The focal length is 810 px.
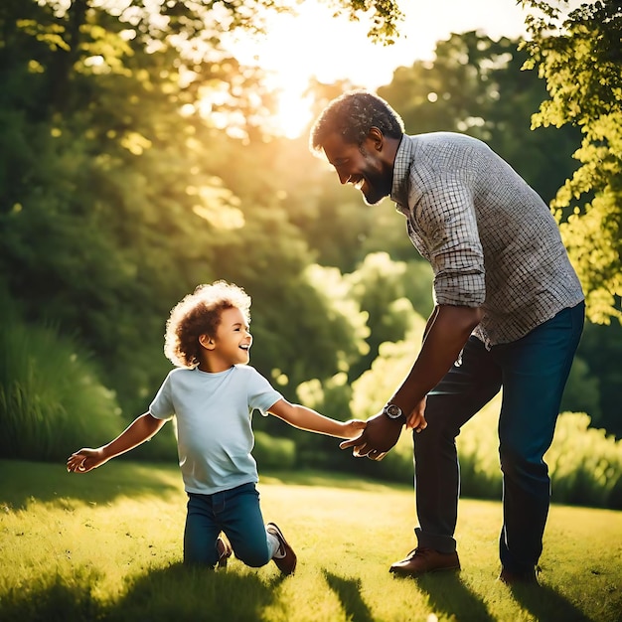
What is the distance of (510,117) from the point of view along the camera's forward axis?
19.4 metres

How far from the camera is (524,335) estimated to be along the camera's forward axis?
11.0 feet

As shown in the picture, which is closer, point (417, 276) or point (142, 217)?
point (142, 217)

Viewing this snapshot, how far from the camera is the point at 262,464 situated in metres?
9.16

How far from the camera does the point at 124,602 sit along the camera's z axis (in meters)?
2.71

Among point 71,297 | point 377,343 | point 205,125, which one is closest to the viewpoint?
point 71,297

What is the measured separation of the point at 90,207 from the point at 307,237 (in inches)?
528

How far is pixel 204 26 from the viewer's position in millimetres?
9836

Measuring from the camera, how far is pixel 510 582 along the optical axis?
3395 mm

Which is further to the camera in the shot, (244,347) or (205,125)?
(205,125)

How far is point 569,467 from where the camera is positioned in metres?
8.38

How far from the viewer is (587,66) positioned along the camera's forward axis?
4.85m

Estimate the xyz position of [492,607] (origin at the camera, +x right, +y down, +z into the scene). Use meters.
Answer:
(0.67, 1.10, 3.03)

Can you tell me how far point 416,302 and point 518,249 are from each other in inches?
537

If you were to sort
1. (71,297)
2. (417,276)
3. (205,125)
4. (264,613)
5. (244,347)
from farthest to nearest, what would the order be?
(417,276), (205,125), (71,297), (244,347), (264,613)

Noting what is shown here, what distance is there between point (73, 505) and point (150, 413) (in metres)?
1.52

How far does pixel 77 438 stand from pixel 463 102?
16786mm

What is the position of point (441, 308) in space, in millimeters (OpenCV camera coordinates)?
(482, -9, 3000)

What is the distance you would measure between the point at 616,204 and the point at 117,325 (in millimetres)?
5772

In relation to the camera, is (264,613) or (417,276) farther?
(417,276)

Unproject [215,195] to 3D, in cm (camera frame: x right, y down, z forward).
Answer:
(-118, -142, 998)

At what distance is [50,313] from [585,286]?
5806 mm

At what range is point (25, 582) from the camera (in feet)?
9.48
